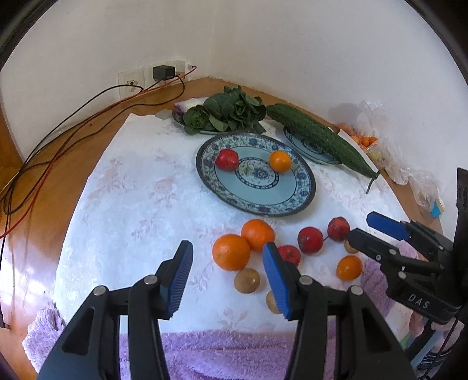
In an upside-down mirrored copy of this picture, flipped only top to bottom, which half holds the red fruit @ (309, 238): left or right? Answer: right
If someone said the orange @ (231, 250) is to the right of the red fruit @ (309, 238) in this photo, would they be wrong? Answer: yes
